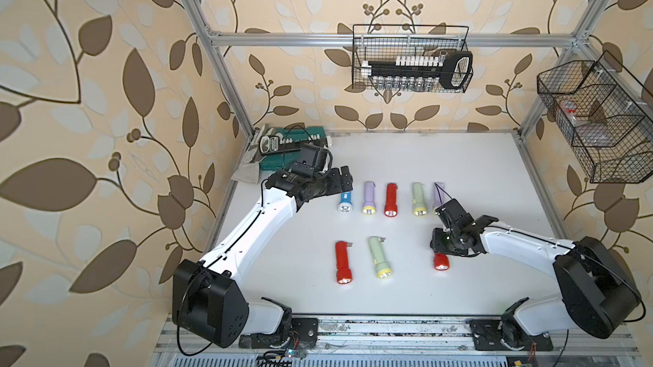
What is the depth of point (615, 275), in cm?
45.4
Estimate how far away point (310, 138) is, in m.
1.117
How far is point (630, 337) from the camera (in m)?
0.763
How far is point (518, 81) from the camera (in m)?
1.064
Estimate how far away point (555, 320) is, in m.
0.542
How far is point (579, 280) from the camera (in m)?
0.439
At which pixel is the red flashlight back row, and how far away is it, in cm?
(390, 210), 96.4 cm
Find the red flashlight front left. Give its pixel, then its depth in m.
(344, 274), 0.834 m
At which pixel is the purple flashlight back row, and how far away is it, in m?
(368, 209), 0.964 m
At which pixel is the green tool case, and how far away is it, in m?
(271, 162), 1.068 m
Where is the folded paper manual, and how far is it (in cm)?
(249, 172), 109.3 cm
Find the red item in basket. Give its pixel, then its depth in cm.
(569, 108), 81.6 cm
